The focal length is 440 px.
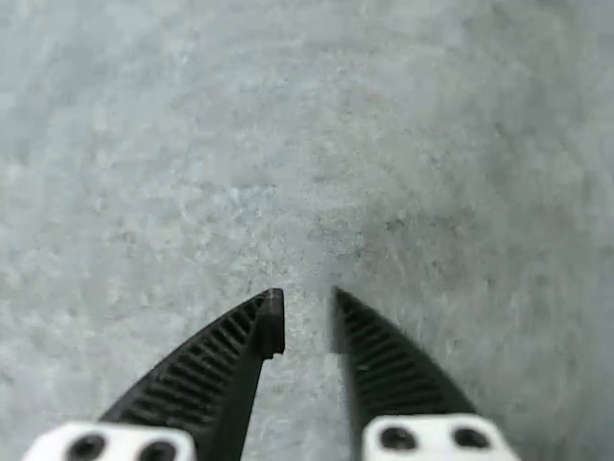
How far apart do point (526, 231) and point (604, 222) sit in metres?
0.03

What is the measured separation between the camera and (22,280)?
17.3 centimetres

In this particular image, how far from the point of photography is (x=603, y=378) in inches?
6.08

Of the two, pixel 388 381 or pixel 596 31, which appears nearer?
pixel 388 381

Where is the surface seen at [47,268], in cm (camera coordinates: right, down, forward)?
(-9.8, 1.7, 17.2)

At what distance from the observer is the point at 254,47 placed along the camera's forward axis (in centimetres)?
17.0

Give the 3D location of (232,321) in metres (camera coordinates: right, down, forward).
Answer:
(-0.016, 0.024, 0.112)

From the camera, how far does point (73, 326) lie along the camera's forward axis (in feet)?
0.56

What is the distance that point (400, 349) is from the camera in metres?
0.10

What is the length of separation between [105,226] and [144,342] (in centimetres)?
4.7

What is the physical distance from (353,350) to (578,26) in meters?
0.15

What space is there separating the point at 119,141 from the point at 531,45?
0.16 metres

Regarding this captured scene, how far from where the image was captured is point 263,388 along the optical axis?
0.16 metres

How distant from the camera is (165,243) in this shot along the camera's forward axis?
0.554ft

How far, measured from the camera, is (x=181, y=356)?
97mm

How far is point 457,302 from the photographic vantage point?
0.16m

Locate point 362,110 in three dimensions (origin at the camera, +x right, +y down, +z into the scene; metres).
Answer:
(0.025, -0.044, 0.166)

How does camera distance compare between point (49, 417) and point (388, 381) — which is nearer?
point (388, 381)

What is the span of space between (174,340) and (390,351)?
0.314 ft

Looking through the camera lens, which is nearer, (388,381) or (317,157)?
(388,381)

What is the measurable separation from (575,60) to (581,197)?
0.166 ft
